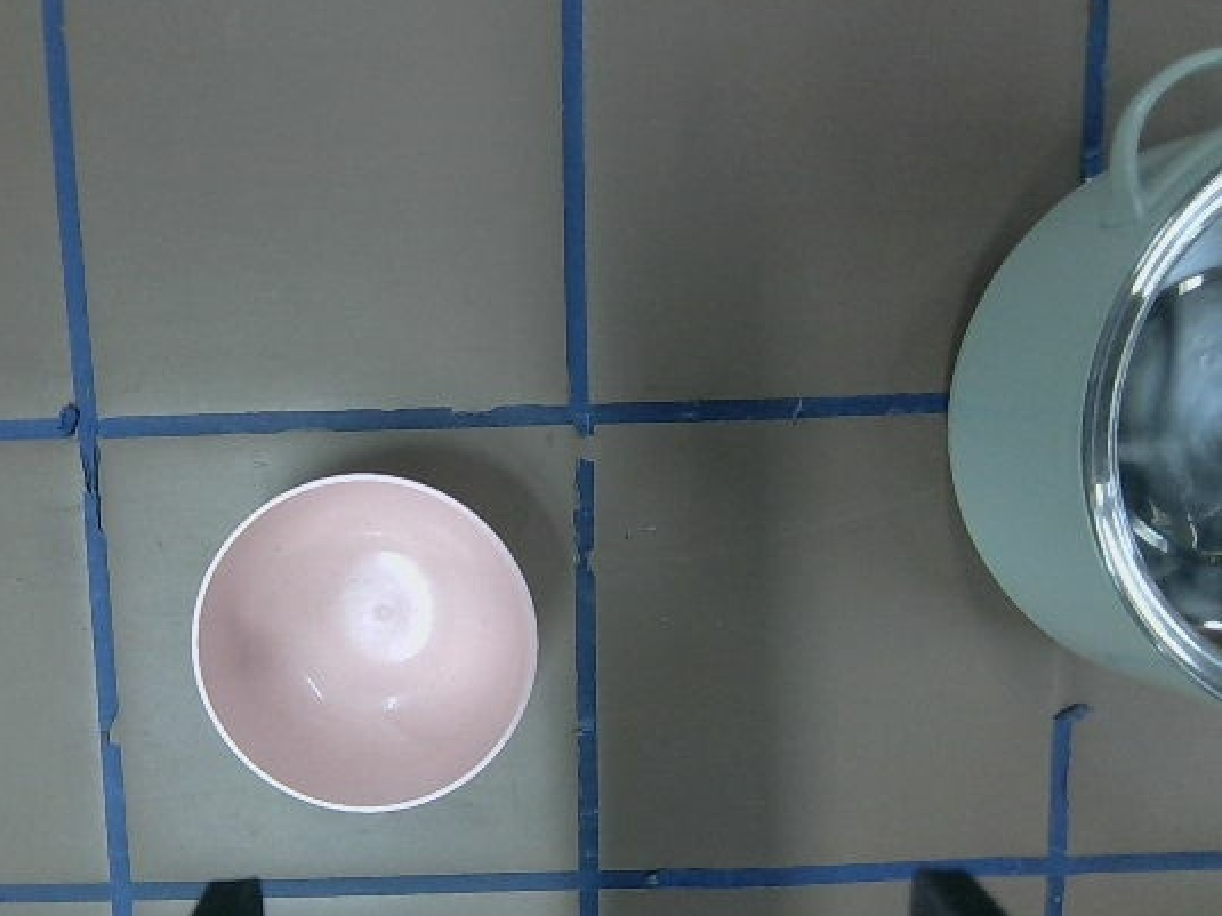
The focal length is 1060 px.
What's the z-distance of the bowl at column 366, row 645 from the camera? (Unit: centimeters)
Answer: 52.1 cm.
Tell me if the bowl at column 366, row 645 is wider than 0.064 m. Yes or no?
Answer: Yes.
